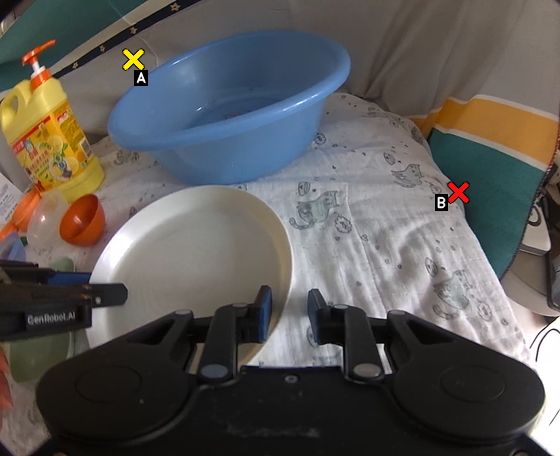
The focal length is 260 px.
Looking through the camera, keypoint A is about 12.5 inches away.
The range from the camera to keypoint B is 9.4 inches.
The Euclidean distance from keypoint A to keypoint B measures 20.7 inches.
